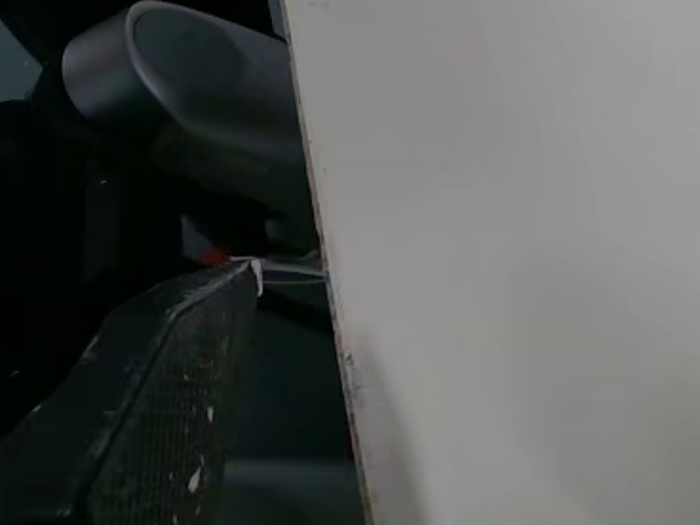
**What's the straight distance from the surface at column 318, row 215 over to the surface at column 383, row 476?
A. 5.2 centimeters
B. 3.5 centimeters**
A. 5.2 centimeters

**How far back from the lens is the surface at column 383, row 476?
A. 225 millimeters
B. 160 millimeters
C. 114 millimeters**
C. 114 millimeters

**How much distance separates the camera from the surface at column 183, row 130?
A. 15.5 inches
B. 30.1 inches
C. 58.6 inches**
A. 15.5 inches

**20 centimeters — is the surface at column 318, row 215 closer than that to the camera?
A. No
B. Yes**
B. Yes

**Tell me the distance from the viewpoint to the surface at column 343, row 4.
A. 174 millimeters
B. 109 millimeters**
A. 174 millimeters

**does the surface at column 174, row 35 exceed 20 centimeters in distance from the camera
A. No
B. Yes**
B. Yes

